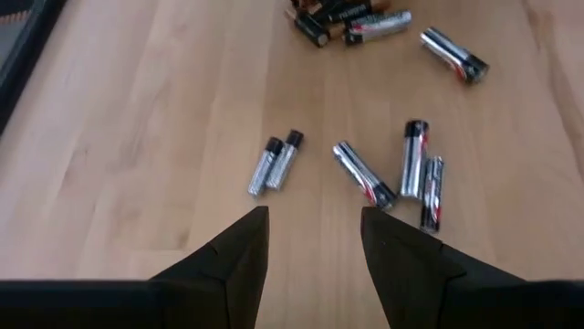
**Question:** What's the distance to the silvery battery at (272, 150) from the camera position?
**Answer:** roughly 0.204 m

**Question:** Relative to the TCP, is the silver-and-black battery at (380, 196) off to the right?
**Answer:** yes

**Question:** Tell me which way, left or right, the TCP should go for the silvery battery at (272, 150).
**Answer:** left

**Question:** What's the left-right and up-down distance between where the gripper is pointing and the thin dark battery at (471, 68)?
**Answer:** right: 0.101 m, up: 0.051 m

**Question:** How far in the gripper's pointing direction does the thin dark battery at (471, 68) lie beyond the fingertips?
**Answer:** roughly 0.098 m

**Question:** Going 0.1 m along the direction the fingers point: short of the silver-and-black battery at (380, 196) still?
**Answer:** no

